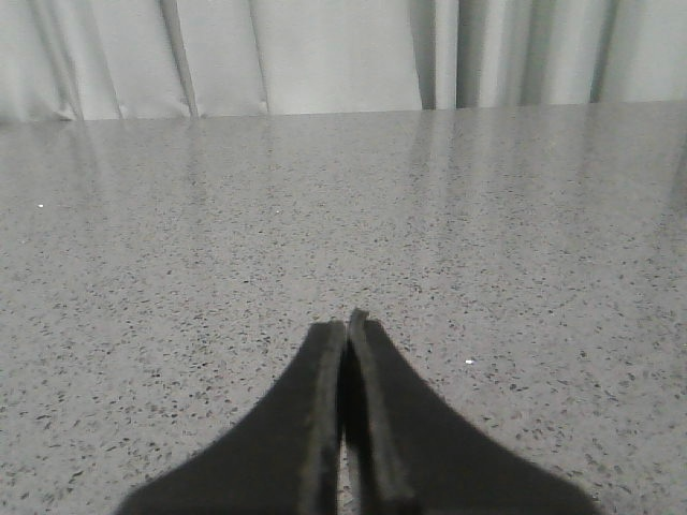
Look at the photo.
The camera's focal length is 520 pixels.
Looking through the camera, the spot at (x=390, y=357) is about 4 in away.
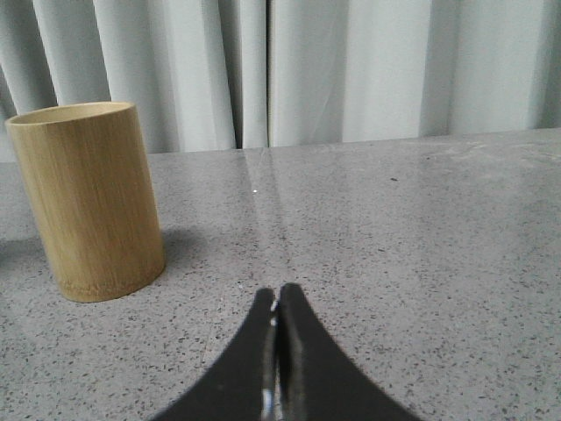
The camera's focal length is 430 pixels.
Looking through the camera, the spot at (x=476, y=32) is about 25 in away.
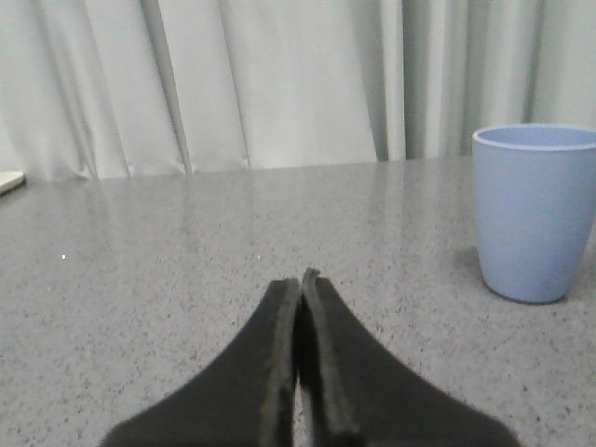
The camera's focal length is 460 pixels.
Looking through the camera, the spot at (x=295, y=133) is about 27 in away.
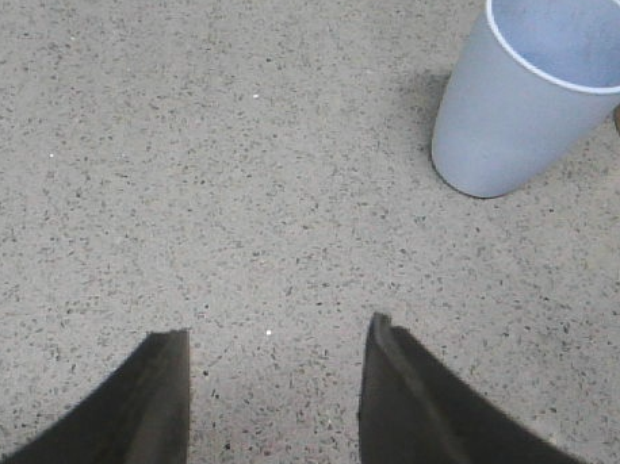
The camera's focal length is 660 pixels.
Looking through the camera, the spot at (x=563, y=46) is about 14 in away.
